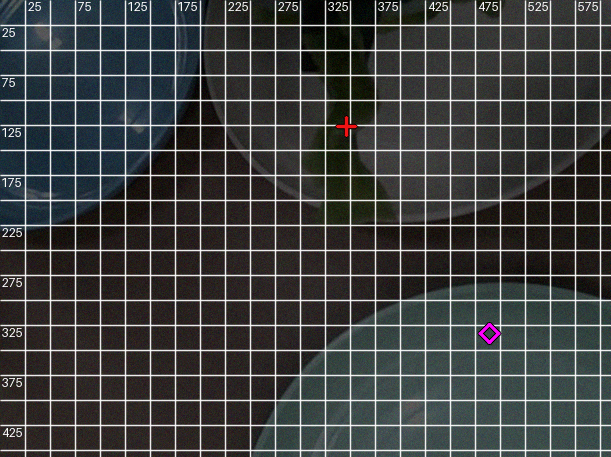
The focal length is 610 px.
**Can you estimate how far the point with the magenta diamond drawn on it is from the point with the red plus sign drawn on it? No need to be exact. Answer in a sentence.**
The 3D distance between the point with the red plus sign drawn on it and the point with the magenta diamond drawn on it comes to 125 mm.

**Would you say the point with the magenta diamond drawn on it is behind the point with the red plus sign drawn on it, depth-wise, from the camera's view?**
yes

